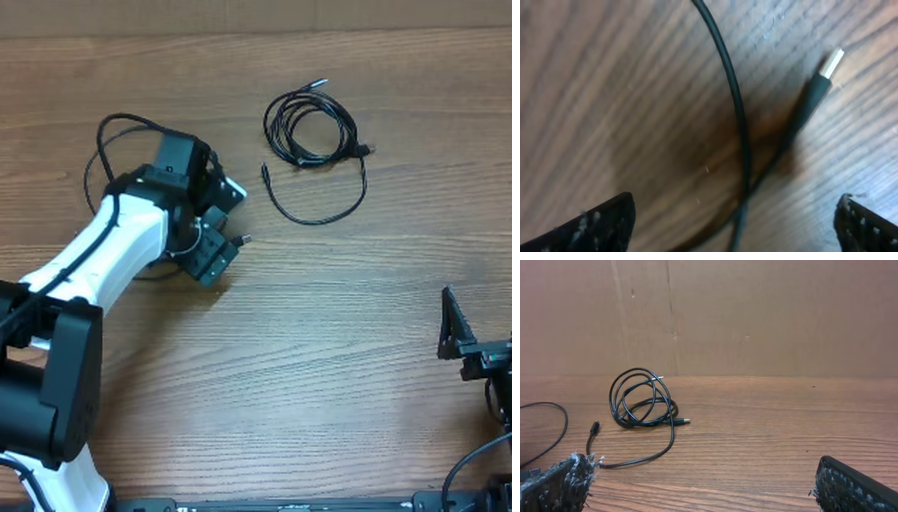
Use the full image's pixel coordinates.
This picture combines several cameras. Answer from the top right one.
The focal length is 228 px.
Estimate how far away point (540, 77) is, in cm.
12.1
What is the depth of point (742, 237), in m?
0.129
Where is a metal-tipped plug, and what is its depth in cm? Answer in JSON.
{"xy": [831, 63], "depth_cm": 10.7}
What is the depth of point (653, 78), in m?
0.115
